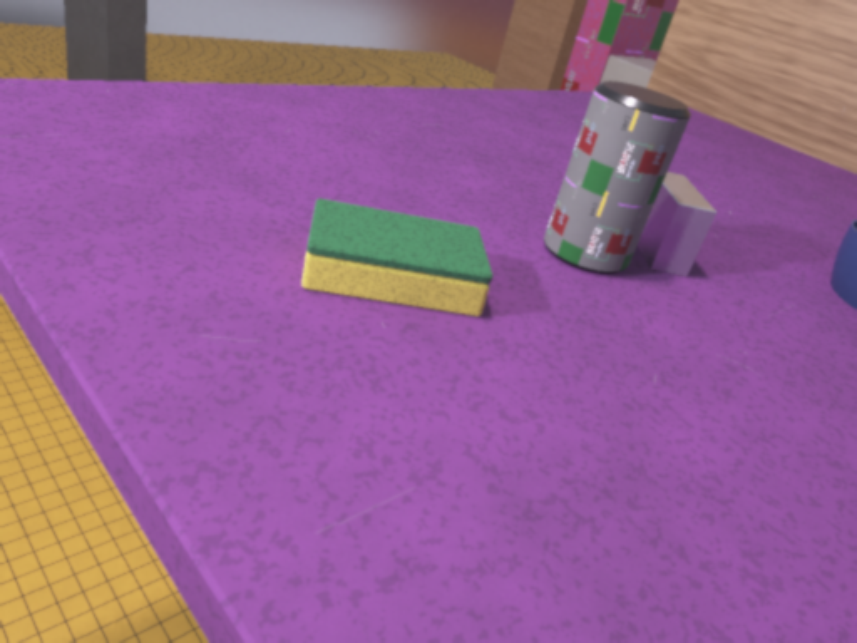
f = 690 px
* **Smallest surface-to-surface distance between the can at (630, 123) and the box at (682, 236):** 2.0 cm
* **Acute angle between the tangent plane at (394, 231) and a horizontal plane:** 0°
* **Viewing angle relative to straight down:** 59°
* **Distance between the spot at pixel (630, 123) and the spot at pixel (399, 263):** 18.3 cm
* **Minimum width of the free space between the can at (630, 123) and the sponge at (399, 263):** 7.8 cm
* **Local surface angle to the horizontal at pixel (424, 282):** 88°
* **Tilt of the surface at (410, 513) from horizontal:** 0°
